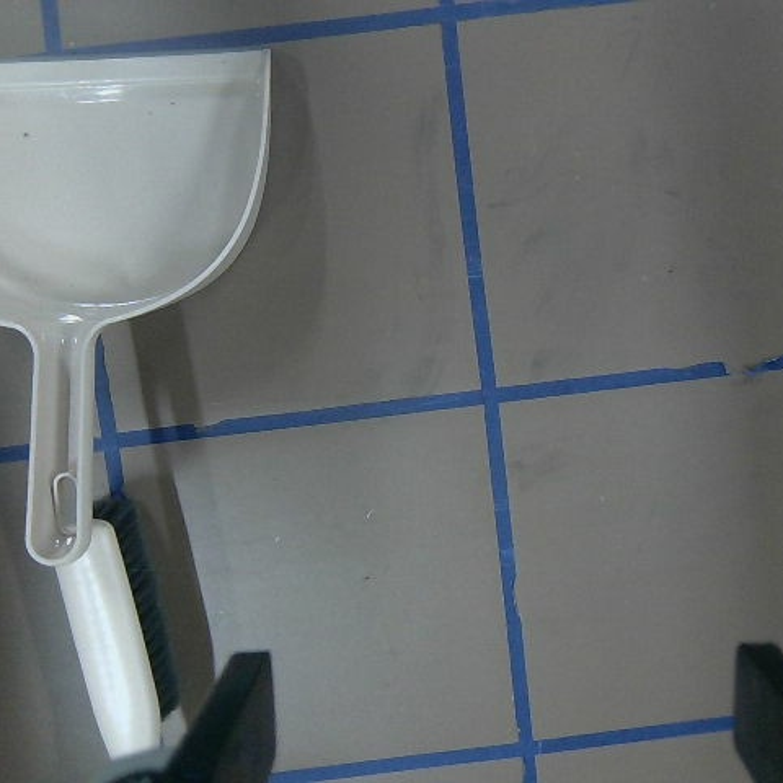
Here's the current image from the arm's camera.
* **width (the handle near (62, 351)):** 3.1 cm
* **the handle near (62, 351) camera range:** 41.2 cm
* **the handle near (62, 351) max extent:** 12.7 cm
